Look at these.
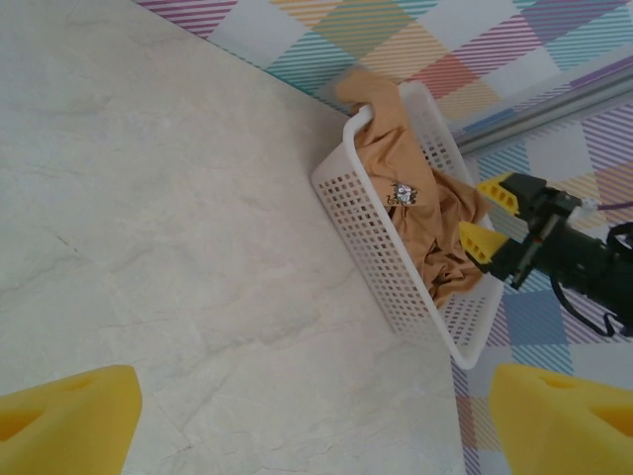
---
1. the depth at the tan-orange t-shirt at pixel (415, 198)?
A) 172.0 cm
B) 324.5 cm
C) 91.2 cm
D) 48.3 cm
D)
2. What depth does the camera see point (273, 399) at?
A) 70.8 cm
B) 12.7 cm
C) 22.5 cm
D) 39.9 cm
D)
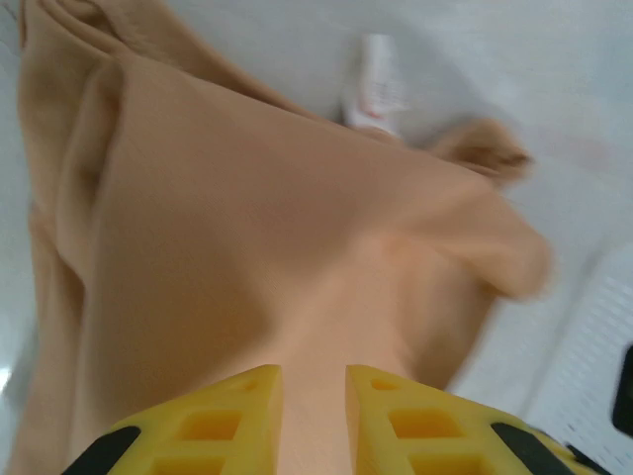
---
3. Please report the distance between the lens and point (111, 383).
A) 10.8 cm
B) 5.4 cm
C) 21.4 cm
A)
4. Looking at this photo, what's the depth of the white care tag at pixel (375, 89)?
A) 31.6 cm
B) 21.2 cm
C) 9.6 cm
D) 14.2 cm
D)
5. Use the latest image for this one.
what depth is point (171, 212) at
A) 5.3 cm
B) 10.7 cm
B)
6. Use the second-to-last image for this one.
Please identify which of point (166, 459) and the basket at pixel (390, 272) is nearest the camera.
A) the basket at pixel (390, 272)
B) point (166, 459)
B)
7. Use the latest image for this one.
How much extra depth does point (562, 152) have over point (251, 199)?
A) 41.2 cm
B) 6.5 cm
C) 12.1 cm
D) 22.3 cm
C)
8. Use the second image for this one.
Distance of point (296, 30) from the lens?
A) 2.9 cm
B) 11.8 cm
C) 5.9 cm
B)
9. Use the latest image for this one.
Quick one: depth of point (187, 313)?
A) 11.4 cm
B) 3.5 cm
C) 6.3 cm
A)
